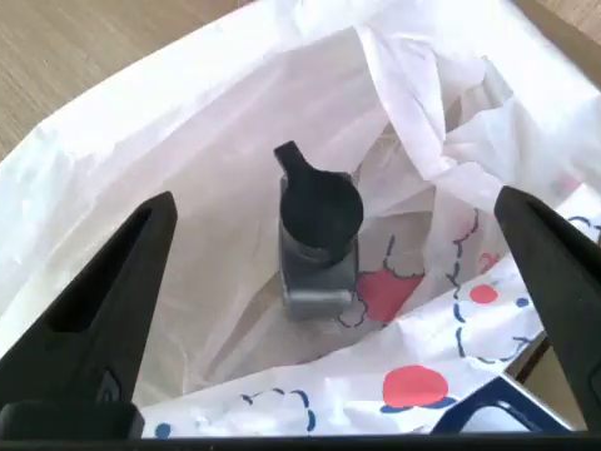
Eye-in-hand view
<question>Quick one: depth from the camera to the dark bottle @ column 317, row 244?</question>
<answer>The camera is separated from the dark bottle @ column 317, row 244 by 13.9 cm.</answer>
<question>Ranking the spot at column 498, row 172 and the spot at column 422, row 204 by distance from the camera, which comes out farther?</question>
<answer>In this photo, of the spot at column 498, row 172 and the spot at column 422, row 204, the more distant one is the spot at column 422, row 204.</answer>
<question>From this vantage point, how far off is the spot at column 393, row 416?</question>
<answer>Relative to the camera, the spot at column 393, row 416 sits at a depth of 16.0 cm.</answer>
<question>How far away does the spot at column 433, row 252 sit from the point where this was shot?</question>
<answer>The spot at column 433, row 252 sits 24.7 cm from the camera.</answer>
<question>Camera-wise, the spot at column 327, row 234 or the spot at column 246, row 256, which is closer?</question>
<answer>Looking at the spot at column 327, row 234 and the spot at column 246, row 256, what sits nearer the lens is the spot at column 327, row 234.</answer>
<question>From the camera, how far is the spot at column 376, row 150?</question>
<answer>The camera sees the spot at column 376, row 150 at a depth of 27.6 cm.</answer>
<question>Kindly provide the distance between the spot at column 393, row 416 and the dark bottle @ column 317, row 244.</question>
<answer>The vector from the spot at column 393, row 416 to the dark bottle @ column 317, row 244 has a length of 7.9 cm.</answer>
